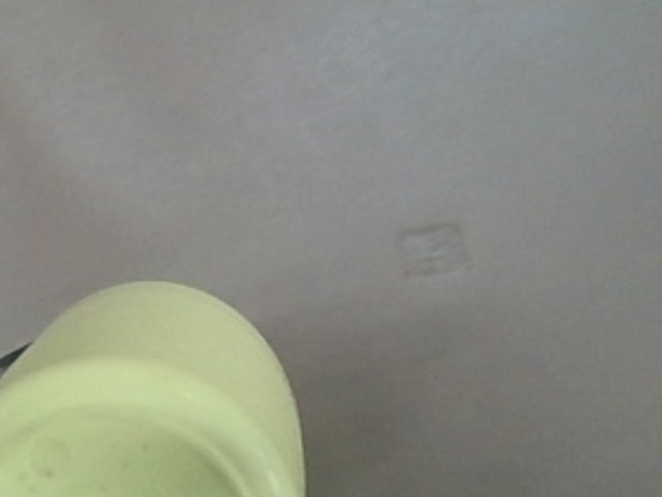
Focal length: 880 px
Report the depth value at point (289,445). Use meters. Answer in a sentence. The camera sees point (289,445) at a depth of 0.145 m.
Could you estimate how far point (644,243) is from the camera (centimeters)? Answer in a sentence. Along the camera's viewing axis, point (644,243) is 41.2 cm out.
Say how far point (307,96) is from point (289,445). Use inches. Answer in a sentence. Point (307,96) and point (289,445) sit about 11.1 in from each other.
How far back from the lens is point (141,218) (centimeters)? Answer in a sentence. The estimated depth of point (141,218) from the camera is 41.2 cm.
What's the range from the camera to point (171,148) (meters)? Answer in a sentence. Point (171,148) has a depth from the camera of 0.410 m.
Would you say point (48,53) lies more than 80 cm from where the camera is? No.
